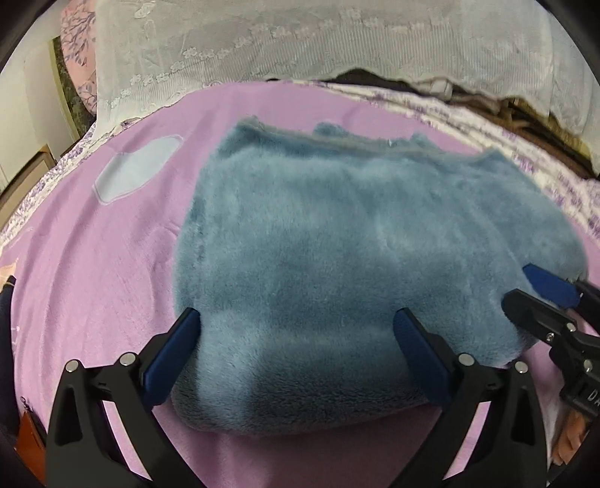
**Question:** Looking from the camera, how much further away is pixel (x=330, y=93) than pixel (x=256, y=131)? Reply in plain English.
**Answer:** Around 20.4 centimeters, I think.

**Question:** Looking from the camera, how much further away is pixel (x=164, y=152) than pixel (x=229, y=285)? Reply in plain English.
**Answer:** Around 16.9 centimeters, I think.

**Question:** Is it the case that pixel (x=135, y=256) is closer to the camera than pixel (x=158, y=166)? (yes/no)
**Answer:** Yes.

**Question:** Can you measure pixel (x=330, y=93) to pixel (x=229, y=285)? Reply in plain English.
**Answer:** ~41.1 centimeters

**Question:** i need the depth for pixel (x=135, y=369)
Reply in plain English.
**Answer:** Around 5.7 centimeters.

